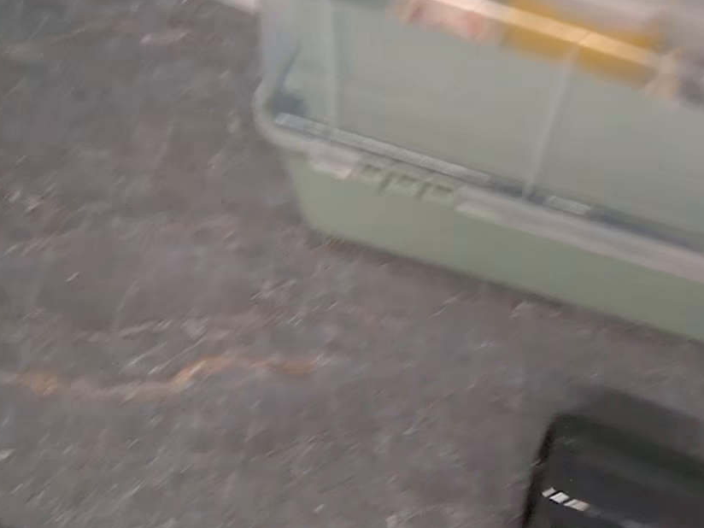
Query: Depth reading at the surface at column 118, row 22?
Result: ~21.7 inches
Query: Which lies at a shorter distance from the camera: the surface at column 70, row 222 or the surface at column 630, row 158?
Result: The surface at column 630, row 158
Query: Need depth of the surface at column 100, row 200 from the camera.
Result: ~18.1 inches
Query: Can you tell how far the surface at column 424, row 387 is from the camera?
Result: ~14.8 inches
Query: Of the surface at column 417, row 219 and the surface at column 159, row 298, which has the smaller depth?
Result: The surface at column 417, row 219
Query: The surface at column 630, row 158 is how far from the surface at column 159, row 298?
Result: ~12.0 inches
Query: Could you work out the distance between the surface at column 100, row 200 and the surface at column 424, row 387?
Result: ~10.1 inches
